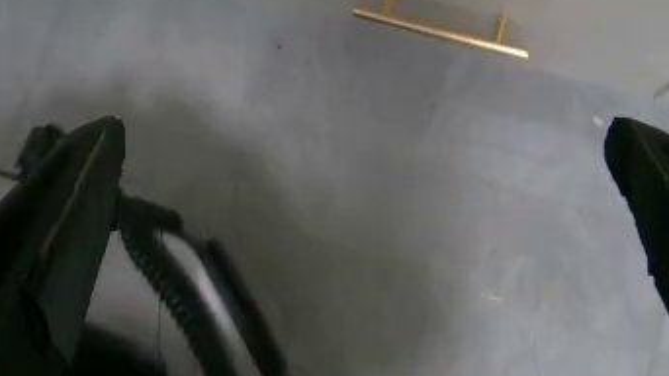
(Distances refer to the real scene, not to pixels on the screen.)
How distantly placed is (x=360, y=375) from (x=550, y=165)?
11.81 inches

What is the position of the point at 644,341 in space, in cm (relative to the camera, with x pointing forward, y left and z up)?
(65.9, -31.2, -15.4)

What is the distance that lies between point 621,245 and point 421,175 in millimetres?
218

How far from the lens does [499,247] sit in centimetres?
68.3

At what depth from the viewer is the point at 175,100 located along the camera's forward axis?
29.16 inches

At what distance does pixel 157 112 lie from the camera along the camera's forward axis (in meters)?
0.742

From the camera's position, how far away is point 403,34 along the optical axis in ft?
2.380

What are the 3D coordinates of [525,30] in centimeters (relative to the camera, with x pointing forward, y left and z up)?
(53.4, -16.0, 13.3)

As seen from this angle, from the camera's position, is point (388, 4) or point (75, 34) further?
point (75, 34)

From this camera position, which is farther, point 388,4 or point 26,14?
point 26,14

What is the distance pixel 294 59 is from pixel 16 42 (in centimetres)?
35.5

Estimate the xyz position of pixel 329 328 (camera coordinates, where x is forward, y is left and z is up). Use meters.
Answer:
(0.697, 0.006, -0.149)

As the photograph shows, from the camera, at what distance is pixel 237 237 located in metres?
0.717

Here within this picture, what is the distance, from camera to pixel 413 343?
683 mm

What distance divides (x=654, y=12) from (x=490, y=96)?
0.266 metres

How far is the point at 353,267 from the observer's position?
70.0 centimetres

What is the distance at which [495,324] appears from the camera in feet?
2.208

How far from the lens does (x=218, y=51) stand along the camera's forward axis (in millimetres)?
740

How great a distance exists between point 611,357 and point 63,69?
692 mm

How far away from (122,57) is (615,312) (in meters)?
0.616
